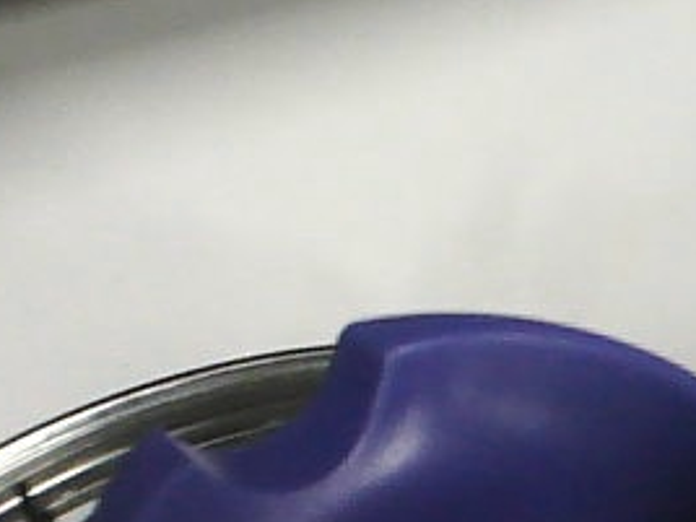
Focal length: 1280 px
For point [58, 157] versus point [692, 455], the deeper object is point [58, 157].
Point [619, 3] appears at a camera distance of 47.0cm.
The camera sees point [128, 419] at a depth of 18.8cm.
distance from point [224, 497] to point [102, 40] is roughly 26.9cm
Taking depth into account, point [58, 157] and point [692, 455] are 27.9cm apart.
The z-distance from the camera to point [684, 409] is 10.5cm.
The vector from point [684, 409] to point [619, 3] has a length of 38.8cm.
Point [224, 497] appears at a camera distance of 10.2cm.
